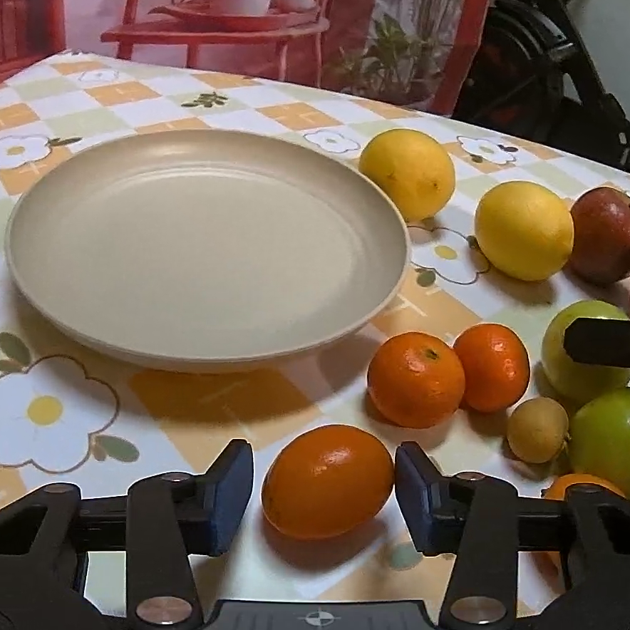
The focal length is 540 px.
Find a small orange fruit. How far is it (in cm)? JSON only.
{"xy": [416, 378], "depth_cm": 19.2}
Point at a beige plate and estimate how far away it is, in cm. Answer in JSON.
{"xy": [194, 249], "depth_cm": 26.0}
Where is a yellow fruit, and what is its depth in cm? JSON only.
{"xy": [523, 226], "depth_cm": 27.2}
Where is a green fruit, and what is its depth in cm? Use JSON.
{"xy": [622, 432], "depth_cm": 17.4}
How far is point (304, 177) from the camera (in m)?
0.315
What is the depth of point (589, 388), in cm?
21.3
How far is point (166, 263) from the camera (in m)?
0.248
